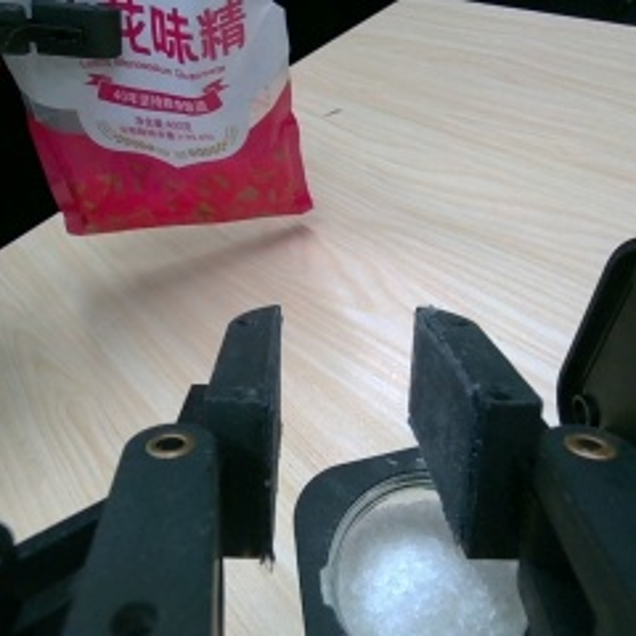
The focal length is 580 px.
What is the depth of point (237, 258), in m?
0.400
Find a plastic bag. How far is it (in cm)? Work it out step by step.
Pixel: (165, 128)
Opposite edges: (29, 126), (289, 97)
Size in pixels = √((289 - 29)² + (126 - 97)²) = 262 px
Actual size ≈ 14.3 cm
Depth = focal length · actual size / size in pixels = 580 · 14.3 / 262 = 31.7 cm
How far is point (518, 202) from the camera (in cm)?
36.8
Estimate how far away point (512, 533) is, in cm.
7.8
